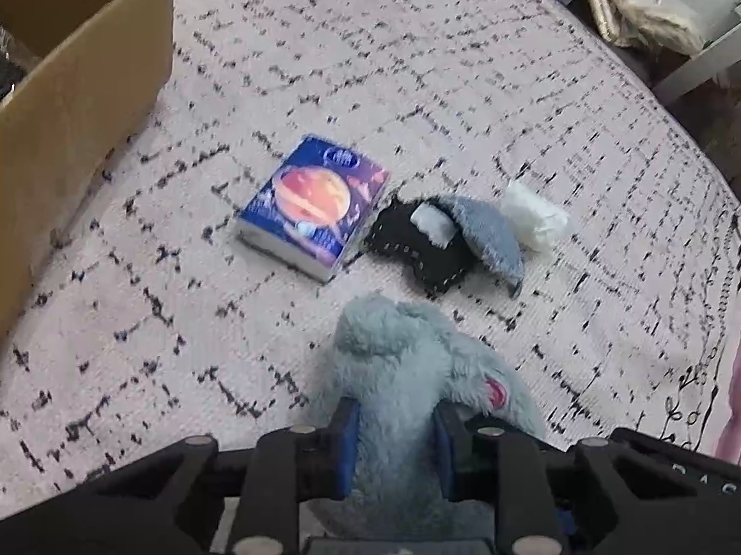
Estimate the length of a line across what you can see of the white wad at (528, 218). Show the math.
Real span ≈ 4.4 cm
Edge pixels: (499, 200), (561, 238)
Span in the image = √((561 - 499)² + (238 - 200)²) = 73 px
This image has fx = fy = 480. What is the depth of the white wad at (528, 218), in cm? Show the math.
Distance from the camera = focal length · real span / span in the image = 480 · 4.4 / 73 = 28.9 cm
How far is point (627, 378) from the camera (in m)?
0.281
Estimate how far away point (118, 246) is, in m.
0.200
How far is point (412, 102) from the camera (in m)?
0.314
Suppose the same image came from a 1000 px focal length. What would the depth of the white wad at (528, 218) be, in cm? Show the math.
Distance from the camera = focal length · real span / span in the image = 1000 · 4.4 / 73 = 60.3 cm
